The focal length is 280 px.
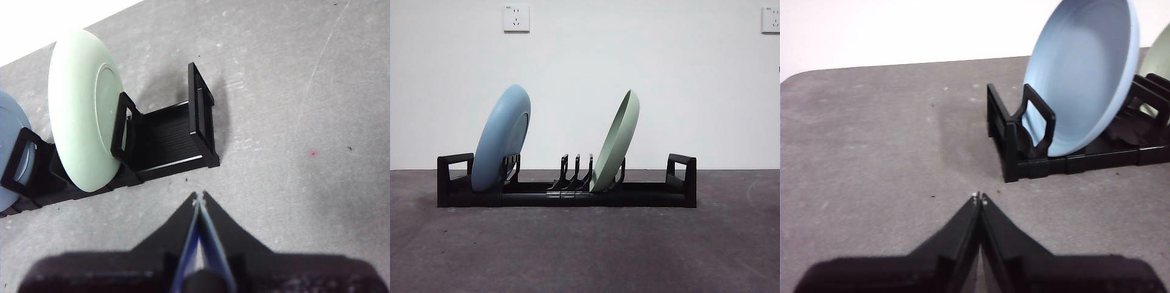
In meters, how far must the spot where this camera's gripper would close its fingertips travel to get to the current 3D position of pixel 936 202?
0.172

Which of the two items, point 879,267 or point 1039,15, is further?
point 1039,15

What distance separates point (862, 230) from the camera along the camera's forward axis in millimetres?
265

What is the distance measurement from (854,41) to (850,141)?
400 mm

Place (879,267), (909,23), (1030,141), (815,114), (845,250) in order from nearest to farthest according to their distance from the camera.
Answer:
(879,267) < (845,250) < (1030,141) < (815,114) < (909,23)

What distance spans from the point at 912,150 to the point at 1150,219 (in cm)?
28.8

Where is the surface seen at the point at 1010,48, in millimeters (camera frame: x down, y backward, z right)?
(-269, -755, 84)

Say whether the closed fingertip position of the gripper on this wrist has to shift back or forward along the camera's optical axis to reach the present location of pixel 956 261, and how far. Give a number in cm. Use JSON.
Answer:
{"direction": "back", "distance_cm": 5.7}

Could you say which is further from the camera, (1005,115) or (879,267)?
(1005,115)

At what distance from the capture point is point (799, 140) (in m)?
0.405

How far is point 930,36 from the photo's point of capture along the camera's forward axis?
2.325 ft

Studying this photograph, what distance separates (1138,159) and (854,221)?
12.94 inches

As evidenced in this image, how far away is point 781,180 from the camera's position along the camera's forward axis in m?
0.330

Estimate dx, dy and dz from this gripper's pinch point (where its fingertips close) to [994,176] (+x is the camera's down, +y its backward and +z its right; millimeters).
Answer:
(8, -198, 18)

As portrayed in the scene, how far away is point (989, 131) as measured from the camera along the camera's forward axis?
16.09 inches

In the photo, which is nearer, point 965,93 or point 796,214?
point 796,214

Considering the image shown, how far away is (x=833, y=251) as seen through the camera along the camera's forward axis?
0.247 meters

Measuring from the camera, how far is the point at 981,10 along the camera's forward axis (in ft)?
2.282

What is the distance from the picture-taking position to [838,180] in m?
0.329

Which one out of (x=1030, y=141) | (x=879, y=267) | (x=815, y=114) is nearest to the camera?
(x=879, y=267)

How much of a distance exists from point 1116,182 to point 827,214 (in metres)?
0.313

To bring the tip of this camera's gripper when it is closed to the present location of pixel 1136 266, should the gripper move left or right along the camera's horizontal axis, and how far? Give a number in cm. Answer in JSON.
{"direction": "right", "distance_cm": 3.1}

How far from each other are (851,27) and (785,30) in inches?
5.84

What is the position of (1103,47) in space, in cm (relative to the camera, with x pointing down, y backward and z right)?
(-10.8, -30.3, 13.4)

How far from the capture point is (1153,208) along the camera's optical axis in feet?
0.920

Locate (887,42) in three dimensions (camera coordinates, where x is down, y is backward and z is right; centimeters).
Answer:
(-26.3, -70.0, -23.3)

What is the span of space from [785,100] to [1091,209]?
570 mm
